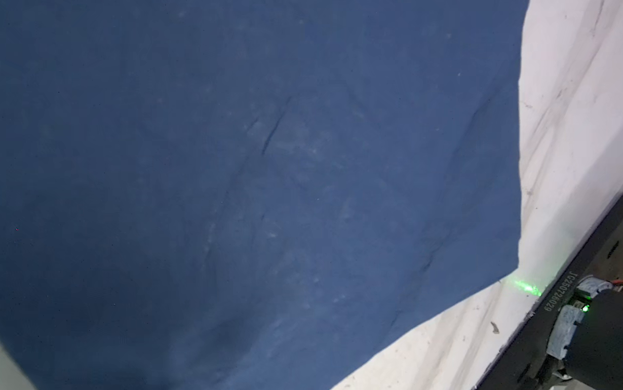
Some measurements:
Query: Estimate the camera's range to the point at 233,205. [mm]
Result: Depth: 96 mm.
Query: The point at 306,99 is how far from the camera in mm?
Result: Roughly 104 mm.
Query: Depth to the point at 334,313, please. [mm]
Result: The camera is 131 mm from the point at 334,313.
Query: Let me know whether the point at 570,238 is farther from the camera than 500 mm.
Result: No
Query: the depth at the point at 560,121 in mm?
Result: Somewhere near 207 mm.
Query: I want to know how far the point at 498,110 is from the camera. [mm]
Result: About 169 mm from the camera.
Query: The point at 605,38 is how far from the camera in mm?
Result: Depth: 215 mm.
